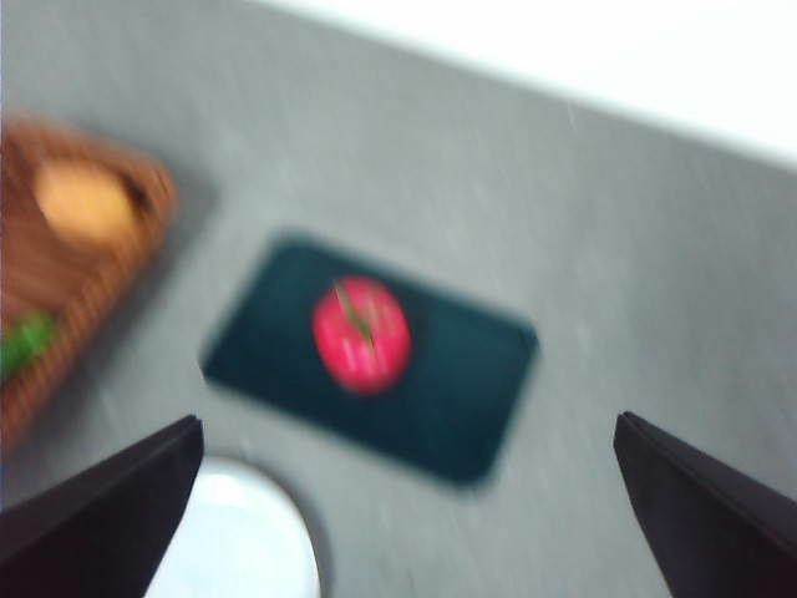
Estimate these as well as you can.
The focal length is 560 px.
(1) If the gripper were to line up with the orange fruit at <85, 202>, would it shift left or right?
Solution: left
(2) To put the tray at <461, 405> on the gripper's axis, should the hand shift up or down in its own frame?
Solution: down
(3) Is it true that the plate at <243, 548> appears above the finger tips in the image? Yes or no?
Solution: no
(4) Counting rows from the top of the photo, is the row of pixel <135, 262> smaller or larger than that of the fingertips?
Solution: smaller
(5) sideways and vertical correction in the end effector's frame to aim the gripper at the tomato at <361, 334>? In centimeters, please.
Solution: 3.6 cm to the left, then 11.1 cm down
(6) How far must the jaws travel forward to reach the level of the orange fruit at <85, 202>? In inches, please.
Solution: 14.0 in
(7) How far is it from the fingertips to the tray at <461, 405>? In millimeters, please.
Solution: 366 mm
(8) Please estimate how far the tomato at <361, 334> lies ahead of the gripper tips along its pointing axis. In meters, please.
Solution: 0.288 m
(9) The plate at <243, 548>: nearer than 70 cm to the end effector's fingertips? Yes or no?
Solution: yes
